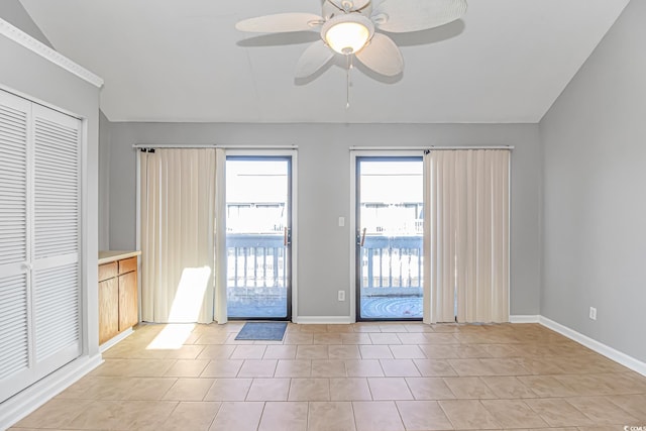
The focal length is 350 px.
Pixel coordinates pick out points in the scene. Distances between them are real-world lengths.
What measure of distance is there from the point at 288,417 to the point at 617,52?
3914 millimetres

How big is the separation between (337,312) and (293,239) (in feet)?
3.26

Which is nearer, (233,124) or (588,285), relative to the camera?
(588,285)

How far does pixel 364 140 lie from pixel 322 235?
122 cm

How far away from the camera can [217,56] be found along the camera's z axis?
3.30m

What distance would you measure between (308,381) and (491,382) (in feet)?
4.57

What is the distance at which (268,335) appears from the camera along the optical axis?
3680 mm

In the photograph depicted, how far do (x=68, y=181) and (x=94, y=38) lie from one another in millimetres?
1380

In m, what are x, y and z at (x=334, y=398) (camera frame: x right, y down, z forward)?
(0.08, 1.27, 2.45)

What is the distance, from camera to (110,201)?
13.4 ft

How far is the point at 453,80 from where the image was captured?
3564 mm

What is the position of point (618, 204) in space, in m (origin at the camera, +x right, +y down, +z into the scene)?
(2.53, -0.10, 3.01)

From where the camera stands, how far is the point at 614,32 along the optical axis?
3029mm

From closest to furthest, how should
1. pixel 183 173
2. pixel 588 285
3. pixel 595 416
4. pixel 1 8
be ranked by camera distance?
pixel 595 416, pixel 1 8, pixel 588 285, pixel 183 173

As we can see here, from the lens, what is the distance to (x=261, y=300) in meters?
4.42

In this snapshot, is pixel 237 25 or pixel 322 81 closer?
pixel 237 25

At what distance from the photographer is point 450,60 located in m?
3.35

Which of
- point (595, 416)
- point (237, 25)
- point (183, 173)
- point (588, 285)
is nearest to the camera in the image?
point (237, 25)

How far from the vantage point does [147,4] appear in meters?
2.87

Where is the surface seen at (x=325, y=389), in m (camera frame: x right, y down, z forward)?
(0.02, 1.27, 2.57)

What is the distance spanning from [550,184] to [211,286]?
3.99 metres

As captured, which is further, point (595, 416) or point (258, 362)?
point (258, 362)

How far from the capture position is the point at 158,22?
118 inches
